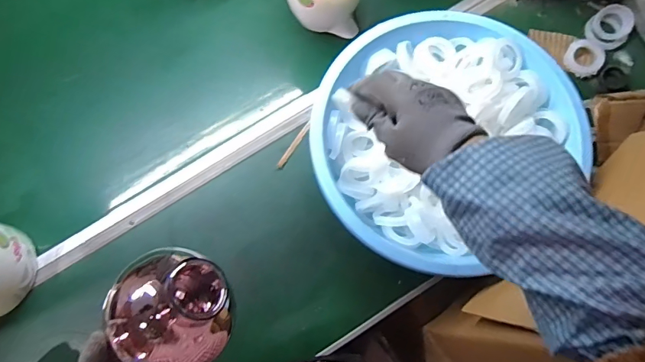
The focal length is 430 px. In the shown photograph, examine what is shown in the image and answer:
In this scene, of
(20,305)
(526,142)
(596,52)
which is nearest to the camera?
(526,142)

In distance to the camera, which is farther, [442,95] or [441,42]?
[441,42]

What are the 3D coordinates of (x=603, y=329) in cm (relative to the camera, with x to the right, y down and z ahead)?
(18.9, 10.2, 31.7)

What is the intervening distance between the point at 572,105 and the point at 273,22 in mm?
541

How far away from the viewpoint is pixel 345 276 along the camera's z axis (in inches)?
27.45

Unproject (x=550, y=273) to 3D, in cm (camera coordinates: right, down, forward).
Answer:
(16.5, 6.9, 33.7)

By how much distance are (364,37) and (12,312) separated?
68.9cm

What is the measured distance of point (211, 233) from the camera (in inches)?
27.02

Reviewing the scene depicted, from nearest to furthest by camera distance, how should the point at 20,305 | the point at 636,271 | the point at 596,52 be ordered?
the point at 636,271 < the point at 20,305 < the point at 596,52

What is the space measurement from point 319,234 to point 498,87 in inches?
13.12

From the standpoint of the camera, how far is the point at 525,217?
334mm

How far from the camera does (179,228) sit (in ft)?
2.230

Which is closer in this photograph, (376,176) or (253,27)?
(376,176)

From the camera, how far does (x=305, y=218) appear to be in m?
0.699

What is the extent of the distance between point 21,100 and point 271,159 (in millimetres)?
553

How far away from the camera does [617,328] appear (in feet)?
1.018

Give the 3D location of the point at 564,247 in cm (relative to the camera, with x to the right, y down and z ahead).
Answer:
(17.1, 4.8, 33.1)

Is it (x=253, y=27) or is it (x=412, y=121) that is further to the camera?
(x=253, y=27)

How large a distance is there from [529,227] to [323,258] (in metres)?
0.403

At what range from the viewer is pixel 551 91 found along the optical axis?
0.658m

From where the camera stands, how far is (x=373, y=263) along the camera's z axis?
0.705 metres

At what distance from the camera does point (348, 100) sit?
1.430 feet

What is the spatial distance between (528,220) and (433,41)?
403 mm
